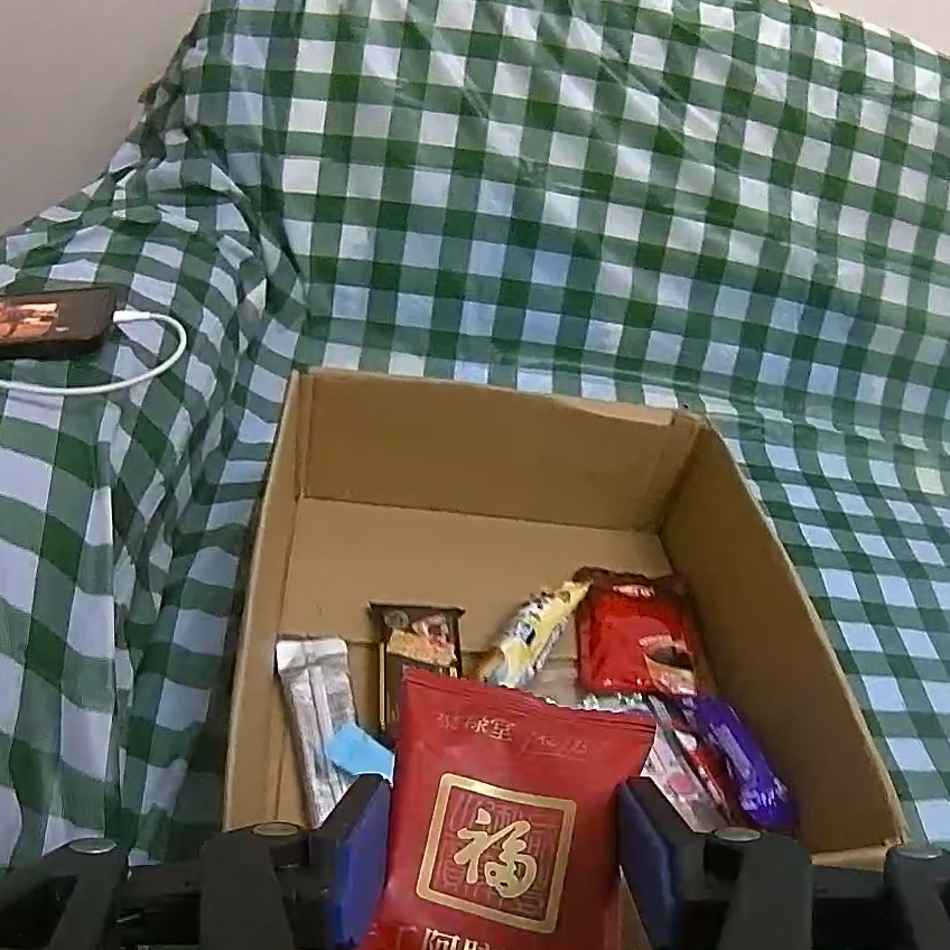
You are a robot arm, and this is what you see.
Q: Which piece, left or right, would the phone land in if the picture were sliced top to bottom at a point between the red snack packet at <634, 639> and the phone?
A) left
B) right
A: A
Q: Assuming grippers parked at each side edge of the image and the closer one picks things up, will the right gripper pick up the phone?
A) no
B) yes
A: A
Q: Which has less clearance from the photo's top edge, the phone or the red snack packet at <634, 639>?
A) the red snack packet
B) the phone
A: B
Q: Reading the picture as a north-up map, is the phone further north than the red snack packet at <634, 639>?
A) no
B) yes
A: B
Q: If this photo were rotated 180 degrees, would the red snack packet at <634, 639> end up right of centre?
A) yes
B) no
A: B
